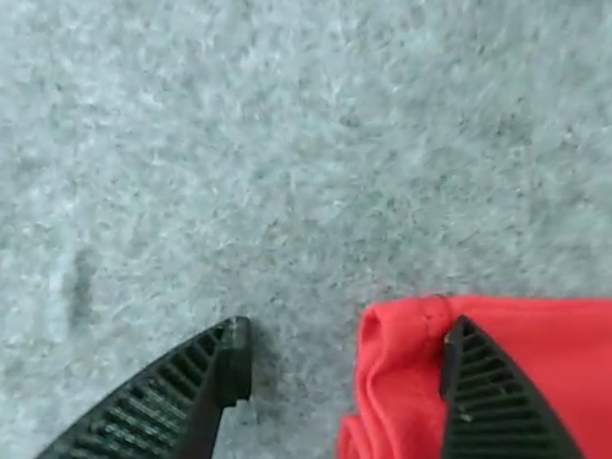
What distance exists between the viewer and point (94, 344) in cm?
11.6

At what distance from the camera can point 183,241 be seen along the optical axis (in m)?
0.117

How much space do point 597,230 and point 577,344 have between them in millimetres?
25

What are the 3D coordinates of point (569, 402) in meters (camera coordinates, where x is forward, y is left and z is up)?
(0.117, -0.053, -0.035)

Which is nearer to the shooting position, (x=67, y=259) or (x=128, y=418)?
(x=128, y=418)

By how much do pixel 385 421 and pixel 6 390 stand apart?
7.9 centimetres

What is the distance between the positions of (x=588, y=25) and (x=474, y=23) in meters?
0.024

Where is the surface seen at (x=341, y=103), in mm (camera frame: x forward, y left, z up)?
(118, -7, 27)

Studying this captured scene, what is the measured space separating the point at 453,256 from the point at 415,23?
5.0cm

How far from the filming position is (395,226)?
0.395ft

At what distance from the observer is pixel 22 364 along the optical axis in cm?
11.5

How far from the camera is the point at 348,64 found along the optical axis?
0.118 meters

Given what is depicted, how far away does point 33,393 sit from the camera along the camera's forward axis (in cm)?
11.6

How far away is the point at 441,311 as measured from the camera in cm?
11.7

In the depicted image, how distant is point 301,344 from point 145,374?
0.112ft

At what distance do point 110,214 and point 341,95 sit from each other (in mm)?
55

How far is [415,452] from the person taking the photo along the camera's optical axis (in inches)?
4.38

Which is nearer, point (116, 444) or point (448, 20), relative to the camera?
point (116, 444)

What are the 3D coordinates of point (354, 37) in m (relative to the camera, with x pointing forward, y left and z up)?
(0.117, -0.010, 0.040)

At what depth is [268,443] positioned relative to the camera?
12.1 cm

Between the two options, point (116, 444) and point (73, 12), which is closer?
point (116, 444)
